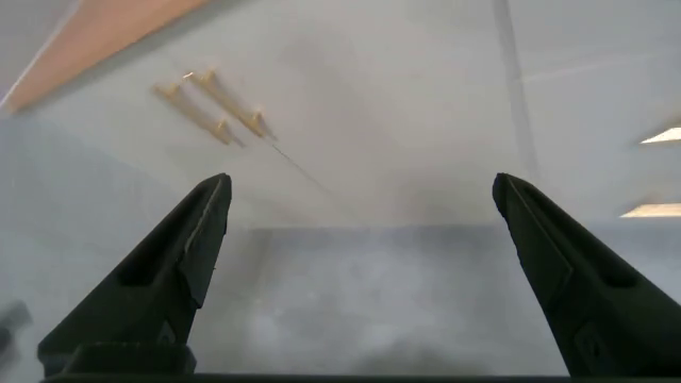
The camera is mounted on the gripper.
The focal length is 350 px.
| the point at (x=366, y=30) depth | 0.329 m |
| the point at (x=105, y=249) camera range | 0.800 m |
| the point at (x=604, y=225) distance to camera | 0.568 m |
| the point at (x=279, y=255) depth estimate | 1.210 m |
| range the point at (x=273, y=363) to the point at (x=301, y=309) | 0.174 m |
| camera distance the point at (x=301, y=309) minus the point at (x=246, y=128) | 0.537 m |
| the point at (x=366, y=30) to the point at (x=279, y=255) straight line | 0.987 m |
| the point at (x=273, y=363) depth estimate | 1.027 m |
